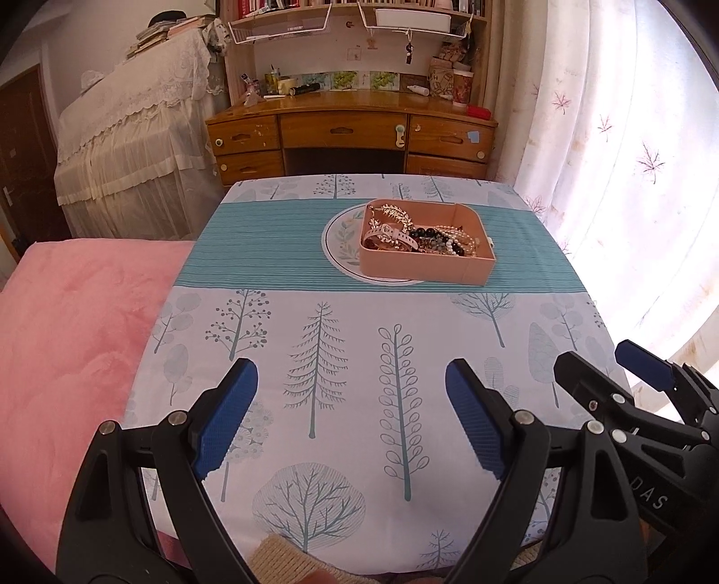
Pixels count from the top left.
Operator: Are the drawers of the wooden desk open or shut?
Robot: The desk drawers are shut.
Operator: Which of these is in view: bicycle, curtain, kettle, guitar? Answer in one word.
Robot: Curtain
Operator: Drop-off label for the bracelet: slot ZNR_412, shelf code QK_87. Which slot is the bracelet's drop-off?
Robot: The bracelet's drop-off is slot ZNR_412.
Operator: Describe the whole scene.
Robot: A table with a tree-patterned cloth stands in a room, with a pink container of jewelry on it. Behind it is a wooden desk with drawers and shelves above. There is a fluffy pink surface on the left, pale curtains on the right, and black and blue gripper parts in the foreground.
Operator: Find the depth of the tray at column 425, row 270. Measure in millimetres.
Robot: 338 mm
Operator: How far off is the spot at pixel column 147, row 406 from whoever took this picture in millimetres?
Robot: 226 mm
